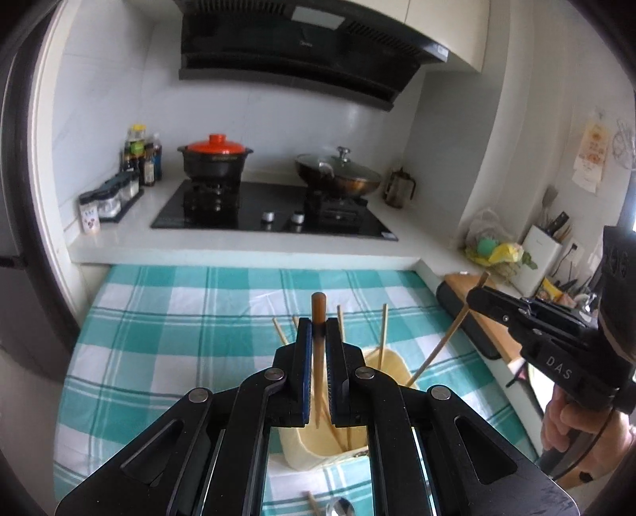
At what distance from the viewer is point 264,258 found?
58.1 cm

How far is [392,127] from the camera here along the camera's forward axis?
1.020 m

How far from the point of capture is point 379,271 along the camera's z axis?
0.695 m

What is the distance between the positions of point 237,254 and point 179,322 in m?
0.213

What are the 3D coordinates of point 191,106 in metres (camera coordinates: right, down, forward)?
(-0.505, -0.636, 0.757)

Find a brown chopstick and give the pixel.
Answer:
(318, 318)

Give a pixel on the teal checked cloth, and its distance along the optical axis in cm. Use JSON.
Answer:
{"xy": [179, 330], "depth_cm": 39.7}

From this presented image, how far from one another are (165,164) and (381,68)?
0.972 m

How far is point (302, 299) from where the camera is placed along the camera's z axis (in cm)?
54.5

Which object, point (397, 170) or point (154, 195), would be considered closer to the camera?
point (154, 195)

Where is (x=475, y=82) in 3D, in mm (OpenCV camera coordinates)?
(627, -709, 611)

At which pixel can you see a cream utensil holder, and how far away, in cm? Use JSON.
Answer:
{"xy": [318, 445], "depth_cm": 27.3}

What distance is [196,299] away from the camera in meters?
0.469

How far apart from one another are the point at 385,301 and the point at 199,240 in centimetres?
48.9

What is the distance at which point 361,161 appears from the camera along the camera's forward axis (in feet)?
3.583

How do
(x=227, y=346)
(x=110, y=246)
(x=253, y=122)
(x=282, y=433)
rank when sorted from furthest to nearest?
(x=253, y=122) → (x=110, y=246) → (x=227, y=346) → (x=282, y=433)

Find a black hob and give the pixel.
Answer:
[270,210]

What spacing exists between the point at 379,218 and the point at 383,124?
0.501 m

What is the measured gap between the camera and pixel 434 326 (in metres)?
0.552

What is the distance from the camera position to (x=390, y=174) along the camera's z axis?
1.160 m

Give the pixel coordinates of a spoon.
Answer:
[340, 508]

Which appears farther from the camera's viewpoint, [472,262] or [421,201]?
[421,201]

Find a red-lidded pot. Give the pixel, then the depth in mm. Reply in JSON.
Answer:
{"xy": [215, 157], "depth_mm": 621}
